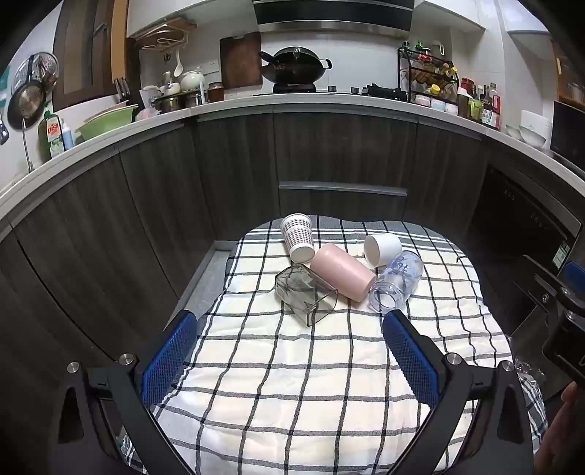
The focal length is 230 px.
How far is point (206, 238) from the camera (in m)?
1.137
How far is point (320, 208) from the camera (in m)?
1.033
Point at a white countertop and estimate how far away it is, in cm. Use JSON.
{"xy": [244, 101], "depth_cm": 74.7}
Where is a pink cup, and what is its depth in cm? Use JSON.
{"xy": [342, 272], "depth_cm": 37.9}
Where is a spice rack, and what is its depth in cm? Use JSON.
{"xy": [427, 78], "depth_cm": 85.1}
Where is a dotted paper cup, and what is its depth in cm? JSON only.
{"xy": [297, 235], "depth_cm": 46.9}
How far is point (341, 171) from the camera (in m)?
0.912
